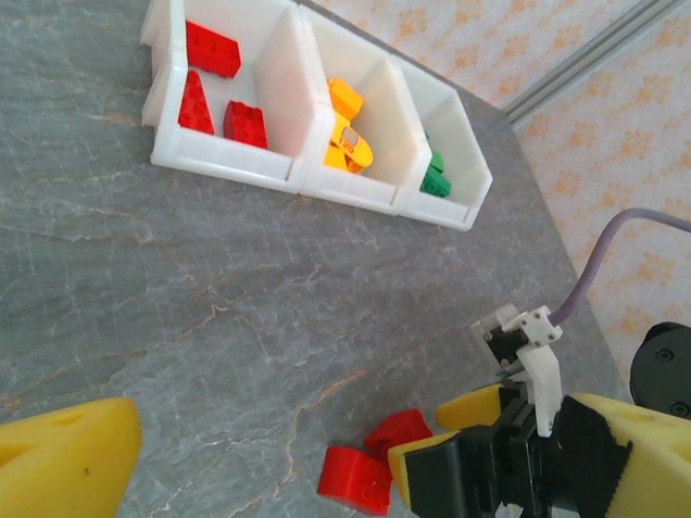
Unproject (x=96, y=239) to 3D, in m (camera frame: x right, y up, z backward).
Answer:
(-0.160, 0.013, -0.271)

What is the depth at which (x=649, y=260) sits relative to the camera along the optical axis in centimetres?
70.0

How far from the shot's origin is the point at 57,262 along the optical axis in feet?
0.824

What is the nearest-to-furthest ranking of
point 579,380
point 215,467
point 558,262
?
point 215,467, point 579,380, point 558,262

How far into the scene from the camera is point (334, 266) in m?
0.391

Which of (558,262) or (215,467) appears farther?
(558,262)

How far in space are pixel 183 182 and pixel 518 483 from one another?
0.305 m

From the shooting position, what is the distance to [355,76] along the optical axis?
477 mm

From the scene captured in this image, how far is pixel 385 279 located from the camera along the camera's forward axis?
0.426 metres

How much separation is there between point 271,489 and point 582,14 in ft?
2.857

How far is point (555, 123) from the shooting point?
860 millimetres

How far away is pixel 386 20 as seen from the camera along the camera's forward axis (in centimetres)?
67.1

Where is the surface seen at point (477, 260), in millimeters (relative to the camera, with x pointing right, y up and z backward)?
(170, -1, -554)

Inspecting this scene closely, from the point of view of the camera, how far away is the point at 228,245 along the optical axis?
331mm

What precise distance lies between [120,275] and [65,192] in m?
0.065

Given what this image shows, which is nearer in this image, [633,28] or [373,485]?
[373,485]

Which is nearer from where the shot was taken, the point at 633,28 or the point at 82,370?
the point at 82,370

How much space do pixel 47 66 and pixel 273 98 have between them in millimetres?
174

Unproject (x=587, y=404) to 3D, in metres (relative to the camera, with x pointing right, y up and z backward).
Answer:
(0.047, -0.028, -0.083)

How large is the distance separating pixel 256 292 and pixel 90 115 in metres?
0.177

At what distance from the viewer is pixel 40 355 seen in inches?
8.92

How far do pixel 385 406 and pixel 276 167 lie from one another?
21.6 centimetres

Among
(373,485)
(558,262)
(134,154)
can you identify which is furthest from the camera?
(558,262)
